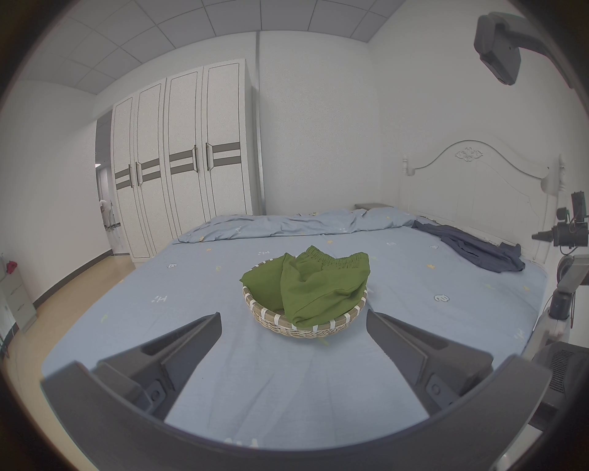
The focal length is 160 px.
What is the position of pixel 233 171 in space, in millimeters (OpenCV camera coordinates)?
(-519, -550, 1249)

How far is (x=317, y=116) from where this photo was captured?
159.8cm

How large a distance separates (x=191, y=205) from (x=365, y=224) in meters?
1.439

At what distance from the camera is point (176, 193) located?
1.234 m

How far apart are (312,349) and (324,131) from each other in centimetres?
204.6

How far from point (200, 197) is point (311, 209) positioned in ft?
4.072

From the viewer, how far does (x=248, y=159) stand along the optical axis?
1.260m

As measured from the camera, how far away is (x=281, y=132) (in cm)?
162.8

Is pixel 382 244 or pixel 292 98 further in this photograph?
pixel 292 98

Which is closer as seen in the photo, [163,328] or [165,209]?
[163,328]

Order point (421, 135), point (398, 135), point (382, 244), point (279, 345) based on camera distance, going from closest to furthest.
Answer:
point (279, 345), point (382, 244), point (421, 135), point (398, 135)

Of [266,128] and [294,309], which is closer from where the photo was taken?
[294,309]

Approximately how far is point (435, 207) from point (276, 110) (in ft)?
6.264

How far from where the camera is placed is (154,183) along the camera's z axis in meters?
1.169

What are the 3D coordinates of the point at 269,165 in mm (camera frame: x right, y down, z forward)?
(-288, -808, 1733)

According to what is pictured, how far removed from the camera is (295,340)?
0.276 m

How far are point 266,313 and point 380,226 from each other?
93.5cm

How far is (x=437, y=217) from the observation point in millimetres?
1052

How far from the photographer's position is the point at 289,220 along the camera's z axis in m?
0.984

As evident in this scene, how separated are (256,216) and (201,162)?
0.721 m

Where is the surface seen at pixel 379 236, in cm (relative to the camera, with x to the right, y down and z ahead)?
(46.5, 0.6, 81.2)

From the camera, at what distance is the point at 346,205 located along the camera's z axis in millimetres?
1964

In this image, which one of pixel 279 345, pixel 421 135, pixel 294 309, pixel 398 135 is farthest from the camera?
pixel 398 135
